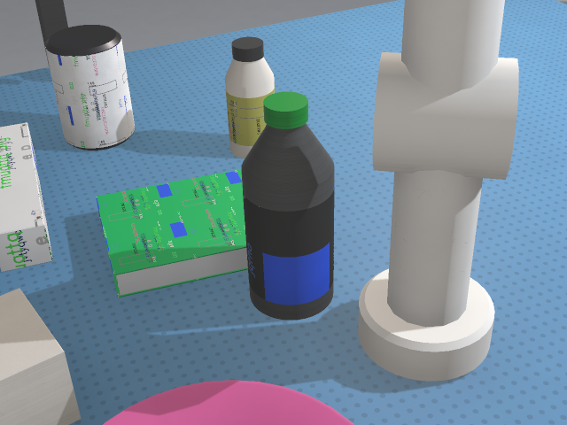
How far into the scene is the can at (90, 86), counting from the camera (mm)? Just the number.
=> 778
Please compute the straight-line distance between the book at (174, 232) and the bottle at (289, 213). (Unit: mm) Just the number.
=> 147
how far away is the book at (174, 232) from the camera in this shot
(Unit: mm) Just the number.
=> 656
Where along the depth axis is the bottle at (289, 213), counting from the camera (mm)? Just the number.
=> 543
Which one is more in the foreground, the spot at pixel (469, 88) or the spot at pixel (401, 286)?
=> spot at pixel (469, 88)
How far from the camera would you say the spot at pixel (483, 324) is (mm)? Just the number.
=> 536
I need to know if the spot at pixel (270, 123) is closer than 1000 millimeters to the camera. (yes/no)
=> Yes.
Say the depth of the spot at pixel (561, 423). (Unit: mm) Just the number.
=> 508
